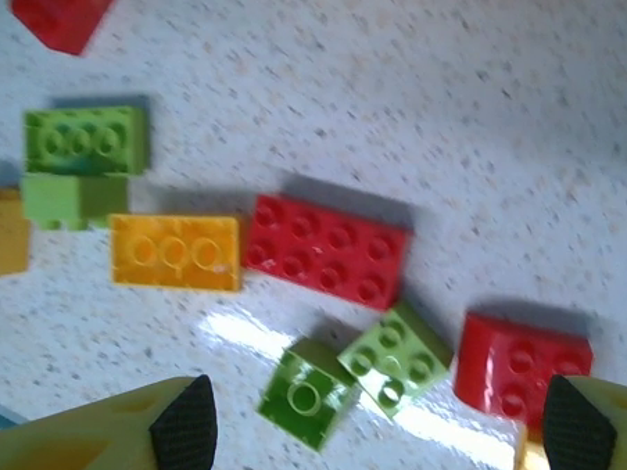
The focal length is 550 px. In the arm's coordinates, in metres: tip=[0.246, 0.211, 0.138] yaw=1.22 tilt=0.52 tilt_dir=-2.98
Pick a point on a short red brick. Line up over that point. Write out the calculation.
Short red brick: pixel (522, 363)
Where the gripper would land: (466, 286)
Offset right in the image ~ 0.022 m
Offset up in the image ~ -0.025 m
Image right, in the arm's axes = (cos(yaw), sin(yaw)) = (cos(1.22), sin(1.22)) = (0.344, 0.939)
Image up, in the arm's axes = (-sin(yaw), cos(yaw)) = (-0.939, 0.344)
Move = offset right * image right + offset up * image up = 0.022 * (0.344, 0.939) + (-0.025) * (-0.939, 0.344) = (0.031, 0.012) m
Target = tip + move = (0.246, 0.211) + (0.031, 0.012) = (0.277, 0.223) m
Length of the move = sqrt(0.031**2 + 0.012**2) = 0.033 m
Lined up to begin with (within 0.02 m)? 0.033 >= 0.02, so no
